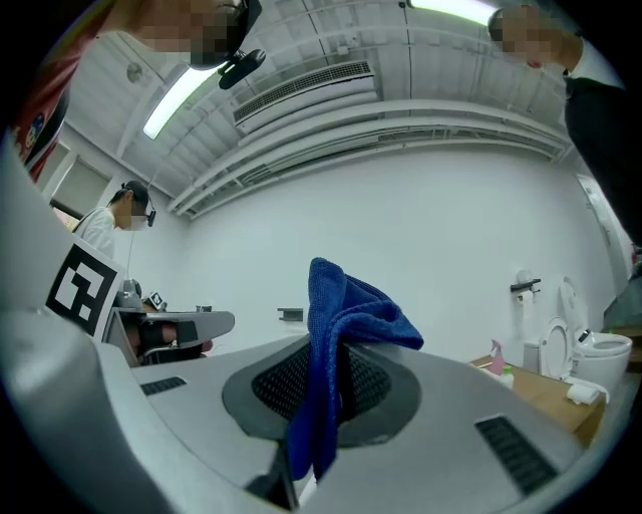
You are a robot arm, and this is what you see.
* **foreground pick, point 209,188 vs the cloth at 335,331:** The cloth at 335,331
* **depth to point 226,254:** 1.7 m
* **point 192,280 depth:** 1.8 m
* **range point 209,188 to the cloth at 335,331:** 2.5 m
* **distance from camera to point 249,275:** 1.4 m
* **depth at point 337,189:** 1.4 m
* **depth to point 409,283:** 1.0 m
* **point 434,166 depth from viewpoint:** 1.2 m
